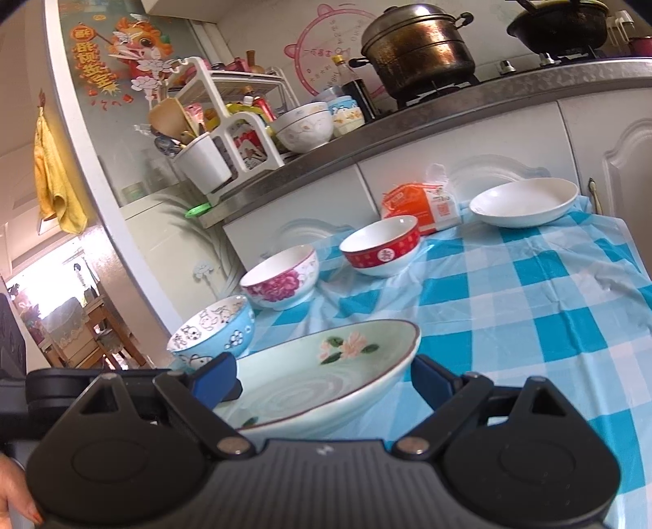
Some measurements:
How far into the scene is the point at [325, 206], counting from the camera?
Options: 166.0 centimeters | 60.1 centimeters | 99.9 centimeters | 36.1 centimeters
60.1 centimeters

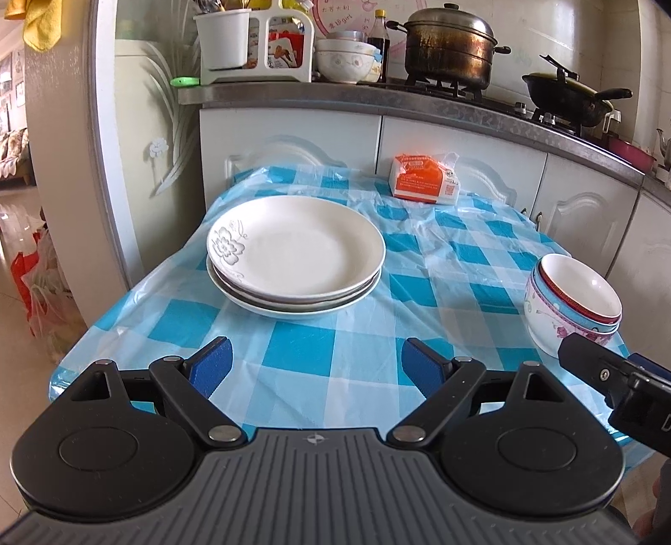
How far into the scene is the point at [198, 288], counting from the camera?
Options: 28.6 centimeters | 14.7 centimeters
28.6 centimeters

